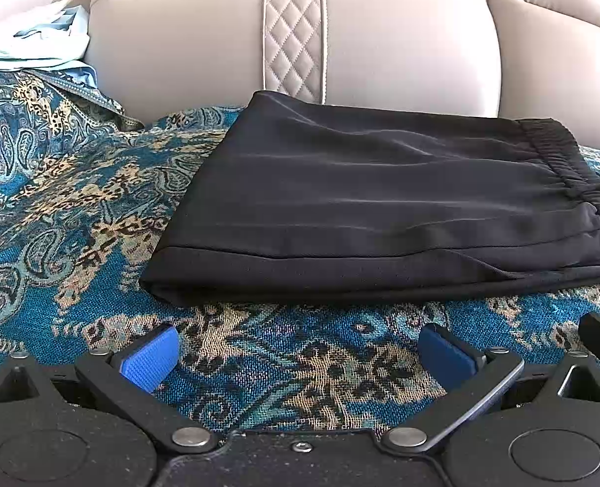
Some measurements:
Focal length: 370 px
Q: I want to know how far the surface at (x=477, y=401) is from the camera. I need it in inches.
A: Roughly 2.7 in.
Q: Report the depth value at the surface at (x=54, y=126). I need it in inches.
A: Estimated at 15.5 in.
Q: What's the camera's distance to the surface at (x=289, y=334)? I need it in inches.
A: That's 6.3 in.
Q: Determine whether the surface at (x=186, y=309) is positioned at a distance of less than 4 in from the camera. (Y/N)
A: N
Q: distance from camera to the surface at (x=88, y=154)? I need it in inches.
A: Approximately 15.6 in.
